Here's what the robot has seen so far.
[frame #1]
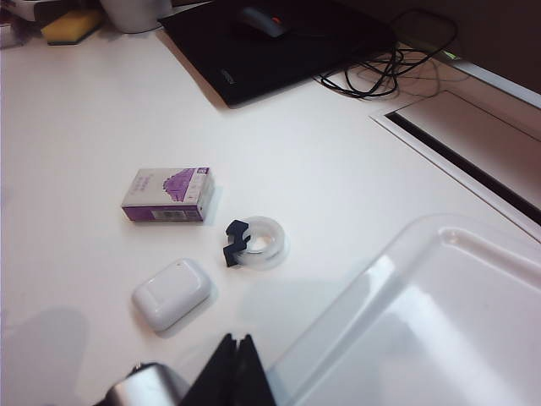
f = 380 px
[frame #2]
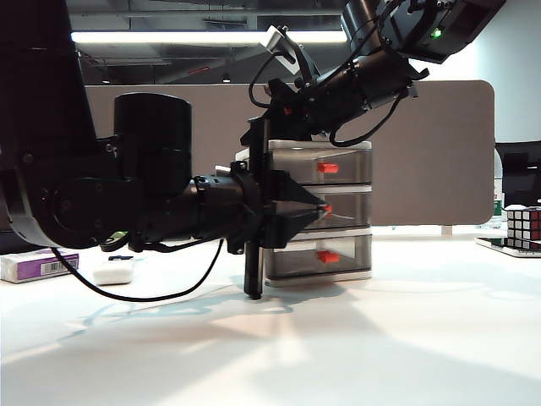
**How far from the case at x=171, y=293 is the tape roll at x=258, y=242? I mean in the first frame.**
8.3 cm

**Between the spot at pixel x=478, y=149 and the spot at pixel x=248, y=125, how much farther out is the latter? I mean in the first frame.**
8.4 cm

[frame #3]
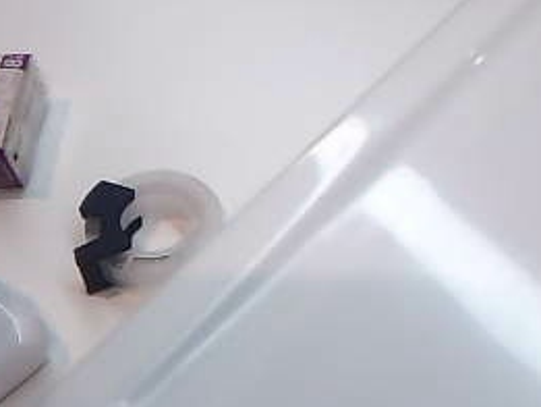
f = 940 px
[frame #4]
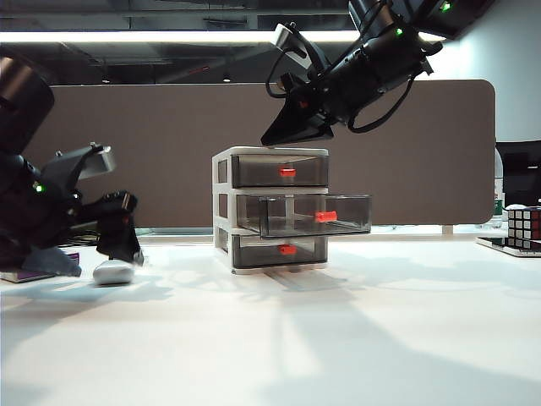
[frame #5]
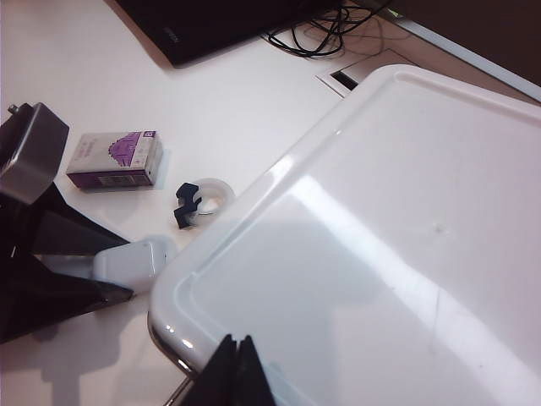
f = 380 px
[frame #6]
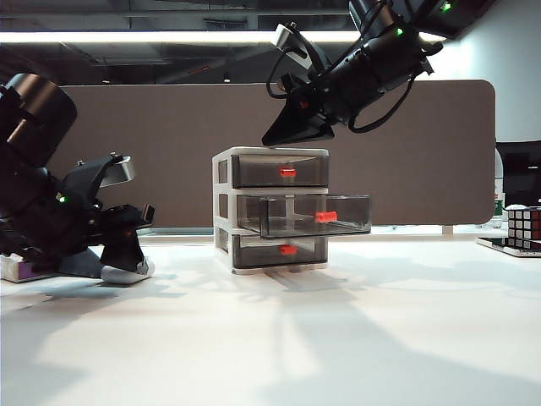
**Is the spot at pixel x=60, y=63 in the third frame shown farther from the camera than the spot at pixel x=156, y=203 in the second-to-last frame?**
yes

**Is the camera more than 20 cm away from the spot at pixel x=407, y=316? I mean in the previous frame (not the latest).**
no

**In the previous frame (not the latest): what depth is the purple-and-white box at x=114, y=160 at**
35.7 cm

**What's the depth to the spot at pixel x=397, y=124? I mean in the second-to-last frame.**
16.5 cm

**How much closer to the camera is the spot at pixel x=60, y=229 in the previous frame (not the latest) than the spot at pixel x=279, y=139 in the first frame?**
16.0 cm

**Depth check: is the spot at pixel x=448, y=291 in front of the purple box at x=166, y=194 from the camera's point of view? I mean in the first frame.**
yes

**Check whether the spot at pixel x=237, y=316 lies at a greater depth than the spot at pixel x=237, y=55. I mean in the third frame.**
no

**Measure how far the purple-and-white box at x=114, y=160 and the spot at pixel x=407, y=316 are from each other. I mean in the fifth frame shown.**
31.6 cm

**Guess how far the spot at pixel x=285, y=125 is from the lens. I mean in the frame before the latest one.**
41.3 cm

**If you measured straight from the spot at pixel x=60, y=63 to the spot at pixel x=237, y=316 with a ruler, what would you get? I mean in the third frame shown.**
30.5 cm

